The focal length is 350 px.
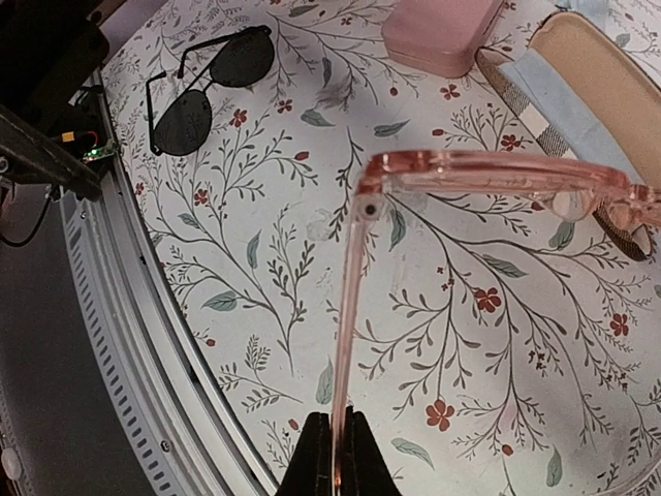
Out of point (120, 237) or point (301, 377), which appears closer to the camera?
point (301, 377)

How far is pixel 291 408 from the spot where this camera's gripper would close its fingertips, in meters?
0.138

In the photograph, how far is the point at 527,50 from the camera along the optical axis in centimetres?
19.4

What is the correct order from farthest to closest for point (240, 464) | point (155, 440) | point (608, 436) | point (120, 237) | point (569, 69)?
1. point (120, 237)
2. point (155, 440)
3. point (240, 464)
4. point (569, 69)
5. point (608, 436)

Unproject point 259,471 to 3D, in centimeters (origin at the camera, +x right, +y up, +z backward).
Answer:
(-5.2, -16.0, -21.2)

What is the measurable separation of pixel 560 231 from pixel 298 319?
176mm

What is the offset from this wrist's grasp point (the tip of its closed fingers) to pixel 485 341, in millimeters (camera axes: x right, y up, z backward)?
(88, -3, -93)

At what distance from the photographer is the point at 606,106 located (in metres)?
0.166

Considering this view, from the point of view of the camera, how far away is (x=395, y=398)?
196 millimetres

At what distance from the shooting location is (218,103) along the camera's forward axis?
0.306 meters

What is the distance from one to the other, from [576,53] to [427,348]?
0.218 metres

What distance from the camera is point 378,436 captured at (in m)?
0.194

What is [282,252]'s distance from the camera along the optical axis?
0.244 meters

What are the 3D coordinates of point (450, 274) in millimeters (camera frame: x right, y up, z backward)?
(71, -17, -202)

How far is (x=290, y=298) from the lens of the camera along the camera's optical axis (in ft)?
0.769

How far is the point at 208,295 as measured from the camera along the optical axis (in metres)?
0.259

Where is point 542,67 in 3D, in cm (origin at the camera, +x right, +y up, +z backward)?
(14.1, 11.9, -18.6)

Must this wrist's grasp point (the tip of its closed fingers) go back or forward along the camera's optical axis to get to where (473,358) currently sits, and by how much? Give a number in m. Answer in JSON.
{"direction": "forward", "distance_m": 0.093}

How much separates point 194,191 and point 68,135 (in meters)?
0.223

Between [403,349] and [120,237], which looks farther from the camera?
[120,237]

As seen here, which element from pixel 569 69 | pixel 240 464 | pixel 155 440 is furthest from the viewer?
pixel 155 440

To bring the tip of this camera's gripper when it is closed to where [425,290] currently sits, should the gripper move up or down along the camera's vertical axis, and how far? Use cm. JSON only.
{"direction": "up", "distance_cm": 2.6}

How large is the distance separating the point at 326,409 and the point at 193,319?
126 millimetres

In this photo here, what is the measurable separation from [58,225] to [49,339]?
149mm

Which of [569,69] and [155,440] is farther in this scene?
[155,440]

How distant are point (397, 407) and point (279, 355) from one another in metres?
0.085

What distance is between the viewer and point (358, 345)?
0.693 feet
